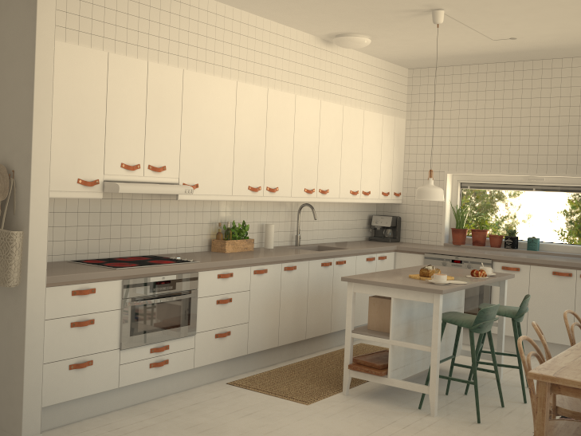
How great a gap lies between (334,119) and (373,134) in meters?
0.77

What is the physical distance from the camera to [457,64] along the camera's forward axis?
761 cm

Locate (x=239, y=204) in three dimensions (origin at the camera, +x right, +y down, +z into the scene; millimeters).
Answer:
(-451, -120, 6256)

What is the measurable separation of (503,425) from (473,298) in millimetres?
2397

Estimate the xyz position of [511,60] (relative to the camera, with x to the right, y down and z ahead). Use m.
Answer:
(2.26, -1.62, 7.21)

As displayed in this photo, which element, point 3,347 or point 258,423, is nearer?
point 3,347

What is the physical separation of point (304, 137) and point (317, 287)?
1360 millimetres

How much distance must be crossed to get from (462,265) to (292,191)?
1963 mm

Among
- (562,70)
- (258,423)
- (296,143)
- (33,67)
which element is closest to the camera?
(33,67)

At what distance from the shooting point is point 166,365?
488cm

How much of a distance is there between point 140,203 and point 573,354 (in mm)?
3239

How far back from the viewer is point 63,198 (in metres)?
4.39

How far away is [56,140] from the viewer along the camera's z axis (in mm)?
4310

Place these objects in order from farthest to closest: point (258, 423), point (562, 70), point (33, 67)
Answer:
point (562, 70) → point (258, 423) → point (33, 67)

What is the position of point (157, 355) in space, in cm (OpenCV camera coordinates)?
(-90, 93, 480)

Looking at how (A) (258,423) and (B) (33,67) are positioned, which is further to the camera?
(A) (258,423)

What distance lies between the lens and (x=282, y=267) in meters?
5.89

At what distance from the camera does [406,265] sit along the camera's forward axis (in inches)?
292

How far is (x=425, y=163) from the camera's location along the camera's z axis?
310 inches

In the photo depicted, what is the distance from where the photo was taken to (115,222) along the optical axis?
5.15m

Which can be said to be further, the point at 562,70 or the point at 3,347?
the point at 562,70

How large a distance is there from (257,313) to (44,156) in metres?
2.33

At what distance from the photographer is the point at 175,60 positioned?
16.7 ft
